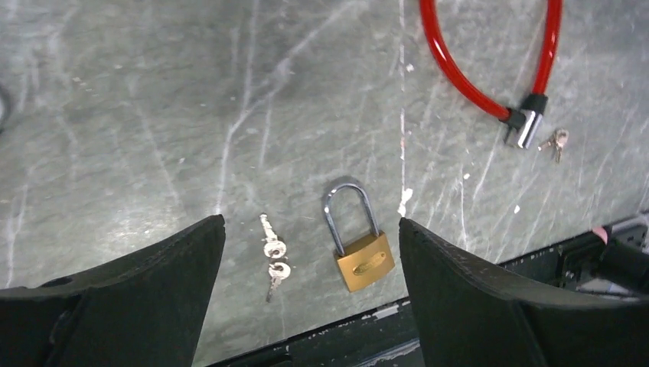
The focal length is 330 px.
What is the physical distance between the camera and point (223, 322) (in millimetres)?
309

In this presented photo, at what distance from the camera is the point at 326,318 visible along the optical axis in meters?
0.353

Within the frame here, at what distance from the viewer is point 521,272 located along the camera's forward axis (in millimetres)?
459

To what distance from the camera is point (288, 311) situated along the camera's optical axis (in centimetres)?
33.3

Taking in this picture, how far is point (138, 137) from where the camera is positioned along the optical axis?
241mm

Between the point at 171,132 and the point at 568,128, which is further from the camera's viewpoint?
the point at 568,128

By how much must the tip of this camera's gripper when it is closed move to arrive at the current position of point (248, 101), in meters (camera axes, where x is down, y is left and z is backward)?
(-0.084, 0.054, -0.113)

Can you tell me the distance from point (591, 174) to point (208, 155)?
50.5cm

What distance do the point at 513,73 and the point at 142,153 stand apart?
1.219ft

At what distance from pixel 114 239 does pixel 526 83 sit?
0.434 m

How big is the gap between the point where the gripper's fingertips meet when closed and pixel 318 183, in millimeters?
157

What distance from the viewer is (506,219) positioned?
41.5 centimetres

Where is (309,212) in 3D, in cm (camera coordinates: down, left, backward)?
(2.5, 1.3, -31.0)

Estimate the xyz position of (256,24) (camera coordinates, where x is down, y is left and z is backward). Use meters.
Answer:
(-0.122, 0.051, -0.249)

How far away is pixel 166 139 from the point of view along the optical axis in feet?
0.814

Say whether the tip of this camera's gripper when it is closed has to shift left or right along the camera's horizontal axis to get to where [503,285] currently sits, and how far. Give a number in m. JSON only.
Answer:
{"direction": "right", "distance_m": 0.047}

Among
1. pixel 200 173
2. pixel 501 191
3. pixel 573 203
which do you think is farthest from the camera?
pixel 573 203

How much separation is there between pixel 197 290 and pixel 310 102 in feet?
0.651

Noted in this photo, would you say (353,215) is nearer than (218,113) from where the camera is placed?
No

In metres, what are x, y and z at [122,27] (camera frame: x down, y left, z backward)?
(-0.106, 0.135, -0.219)

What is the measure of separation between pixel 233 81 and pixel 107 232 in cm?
15.1

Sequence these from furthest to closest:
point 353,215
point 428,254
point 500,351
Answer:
point 353,215 → point 428,254 → point 500,351

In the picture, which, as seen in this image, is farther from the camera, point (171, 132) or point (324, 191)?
point (324, 191)

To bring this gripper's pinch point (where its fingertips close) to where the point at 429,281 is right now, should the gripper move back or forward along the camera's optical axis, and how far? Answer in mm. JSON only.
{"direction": "back", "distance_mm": 44}

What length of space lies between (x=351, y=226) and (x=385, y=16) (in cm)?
19.5

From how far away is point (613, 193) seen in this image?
1.610 ft

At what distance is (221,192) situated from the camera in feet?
0.901
